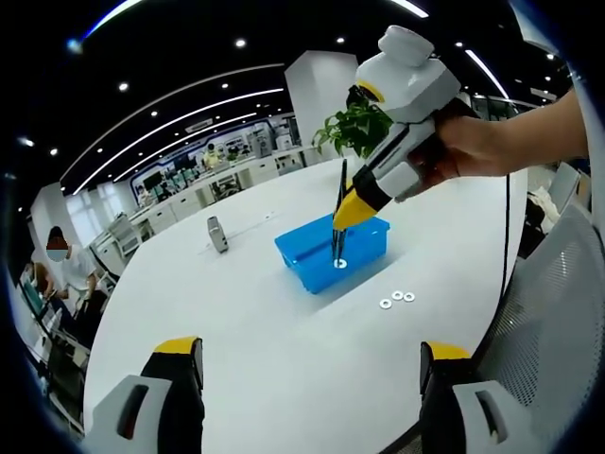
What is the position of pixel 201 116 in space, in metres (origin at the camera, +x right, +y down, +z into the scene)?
(-2.739, -3.133, 3.569)

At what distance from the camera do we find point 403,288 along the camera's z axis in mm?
259

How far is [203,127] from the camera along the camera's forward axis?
3775mm

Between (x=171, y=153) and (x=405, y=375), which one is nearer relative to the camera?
(x=405, y=375)

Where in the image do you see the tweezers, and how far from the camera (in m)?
(339, 245), 0.222 m

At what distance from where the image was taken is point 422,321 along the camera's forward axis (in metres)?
0.206

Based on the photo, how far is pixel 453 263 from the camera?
0.267 m

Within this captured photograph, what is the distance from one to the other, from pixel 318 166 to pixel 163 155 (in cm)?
494.6

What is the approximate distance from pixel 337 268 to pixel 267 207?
460mm

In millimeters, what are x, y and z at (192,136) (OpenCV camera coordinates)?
(-3051, -2717, 3790)

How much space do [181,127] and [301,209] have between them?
517.9 cm

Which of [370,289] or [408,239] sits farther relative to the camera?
[408,239]

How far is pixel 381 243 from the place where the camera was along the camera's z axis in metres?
0.319

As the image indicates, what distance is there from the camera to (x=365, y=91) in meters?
0.129

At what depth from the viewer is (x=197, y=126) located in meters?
3.689

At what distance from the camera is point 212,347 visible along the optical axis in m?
0.234

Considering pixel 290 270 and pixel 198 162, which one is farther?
pixel 198 162

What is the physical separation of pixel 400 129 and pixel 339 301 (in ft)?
0.742
